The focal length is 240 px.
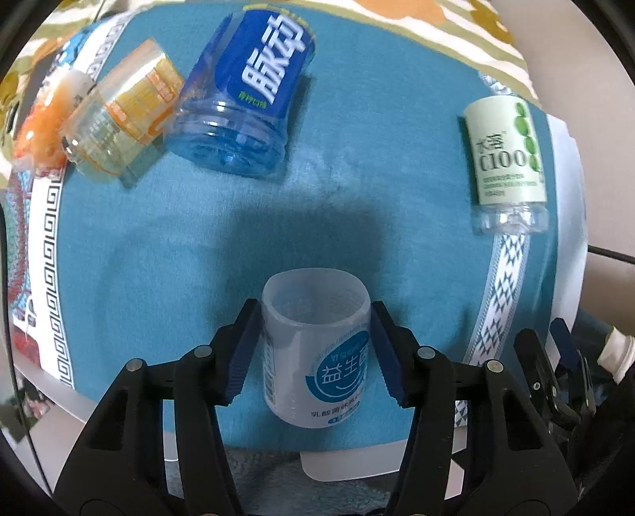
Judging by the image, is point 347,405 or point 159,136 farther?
point 159,136

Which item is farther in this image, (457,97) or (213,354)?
(457,97)

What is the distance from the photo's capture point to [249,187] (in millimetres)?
149

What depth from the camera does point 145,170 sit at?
0.13 m

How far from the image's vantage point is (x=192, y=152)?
4.49 inches

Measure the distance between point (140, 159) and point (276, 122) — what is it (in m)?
0.11

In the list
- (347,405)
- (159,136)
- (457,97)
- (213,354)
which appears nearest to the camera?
(213,354)

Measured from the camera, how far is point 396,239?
167 mm

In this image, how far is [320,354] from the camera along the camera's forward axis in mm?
92

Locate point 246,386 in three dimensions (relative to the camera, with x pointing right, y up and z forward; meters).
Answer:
(-0.052, -0.107, 0.157)

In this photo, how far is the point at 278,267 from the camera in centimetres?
15.5

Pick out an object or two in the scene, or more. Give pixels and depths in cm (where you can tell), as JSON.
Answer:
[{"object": "orange-labelled clear cup", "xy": [123, 111]}, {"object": "blue cup", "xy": [246, 91], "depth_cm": 8.7}, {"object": "blue round logo", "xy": [341, 380], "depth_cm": 9.5}]

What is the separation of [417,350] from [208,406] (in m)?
0.07

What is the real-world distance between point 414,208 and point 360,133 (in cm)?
6.7

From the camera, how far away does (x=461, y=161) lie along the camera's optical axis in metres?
0.17

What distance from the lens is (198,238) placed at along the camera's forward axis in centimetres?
14.6

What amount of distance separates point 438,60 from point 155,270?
0.991 feet

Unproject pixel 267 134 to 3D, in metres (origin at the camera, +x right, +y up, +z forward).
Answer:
(-0.021, 0.049, 0.100)
